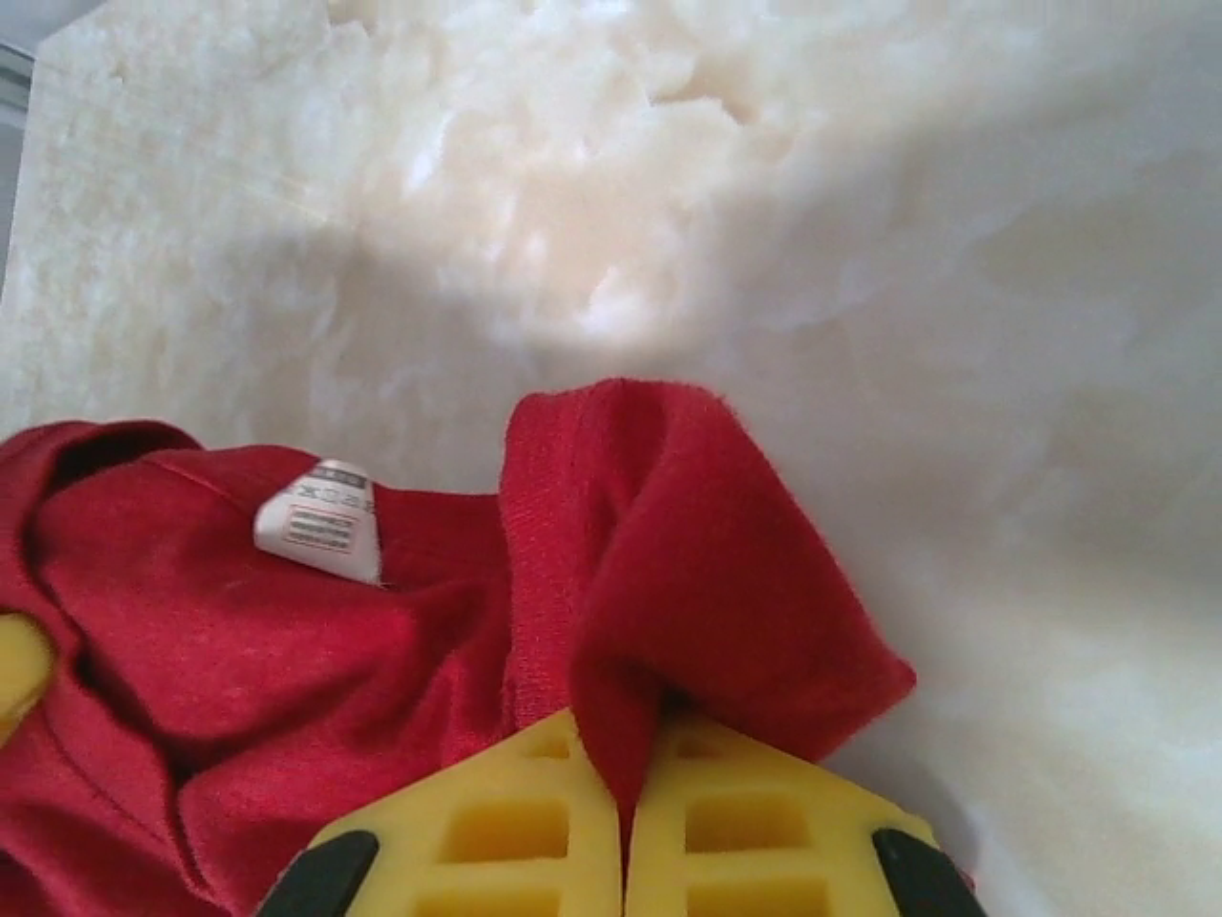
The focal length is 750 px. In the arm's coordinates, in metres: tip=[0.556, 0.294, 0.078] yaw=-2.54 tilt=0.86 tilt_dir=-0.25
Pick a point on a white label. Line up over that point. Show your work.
White label: pixel (321, 520)
Where the gripper would land: (812, 691)
Error right in the image: about -0.073 m
Error up in the image: about 0.033 m
Image right, in the arm's axes = (cos(yaw), sin(yaw)) = (cos(-2.54), sin(-2.54)) = (-0.824, -0.566)
Image up, in the arm's axes = (-sin(yaw), cos(yaw)) = (0.566, -0.824)
Move = error right * image right + error up * image up = -0.073 * (-0.824, -0.566) + 0.033 * (0.566, -0.824) = (0.079, 0.014) m
Target = tip + move = (0.556, 0.294) + (0.079, 0.014) = (0.635, 0.308) m
Distance to move = sqrt(0.079^2 + 0.014^2) = 0.080 m
Lined up before moving (within 0.02 m)? 0.080 >= 0.02, so no
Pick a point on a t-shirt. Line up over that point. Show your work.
T-shirt: pixel (669, 554)
Where the gripper would land: (812, 691)
Error right in the image: about 0.016 m, ignoring height (the point only appears left of the landing spot because of the viewpoint)
Error up in the image: about 0.024 m
Image right, in the arm's axes = (cos(yaw), sin(yaw)) = (cos(-2.54), sin(-2.54)) = (-0.824, -0.566)
Image up, in the arm's axes = (-sin(yaw), cos(yaw)) = (0.566, -0.824)
Move = error right * image right + error up * image up = 0.016 * (-0.824, -0.566) + 0.024 * (0.566, -0.824) = (0.000, -0.029) m
Target = tip + move = (0.556, 0.294) + (0.000, -0.029) = (0.556, 0.265) m
Distance to move = sqrt(0.000^2 + (-0.029)^2) = 0.029 m
Lined up before moving (within 0.02 m)? 0.029 >= 0.02, so no
